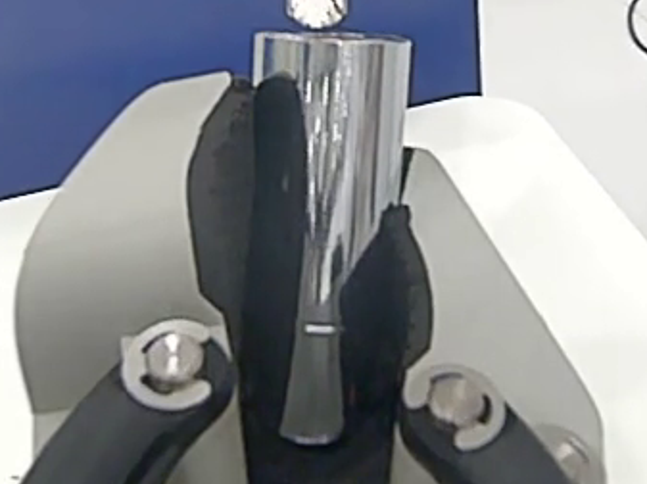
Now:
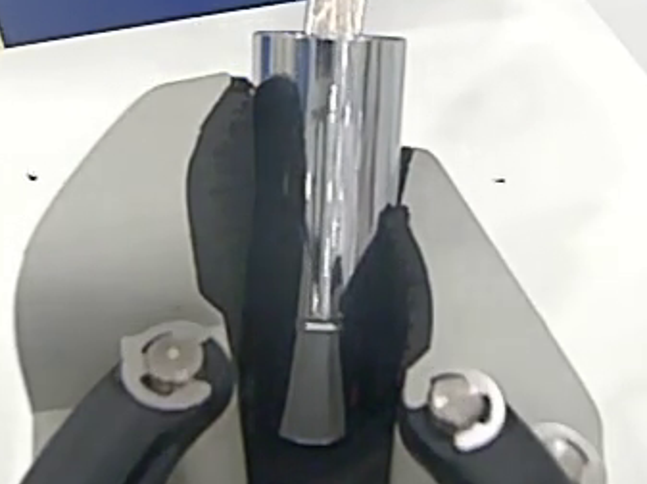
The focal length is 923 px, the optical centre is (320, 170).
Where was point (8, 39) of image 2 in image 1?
out of view
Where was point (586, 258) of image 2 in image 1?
hidden
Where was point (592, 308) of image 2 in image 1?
hidden
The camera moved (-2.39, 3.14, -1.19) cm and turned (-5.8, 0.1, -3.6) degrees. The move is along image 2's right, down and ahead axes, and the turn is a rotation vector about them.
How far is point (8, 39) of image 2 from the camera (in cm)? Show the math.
Match in image 1: out of view, so can't triangulate
Depth: about 70.8 cm
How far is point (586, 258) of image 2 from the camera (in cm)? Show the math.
Match in image 1: hidden, so can't triangulate
Depth: about 43.7 cm
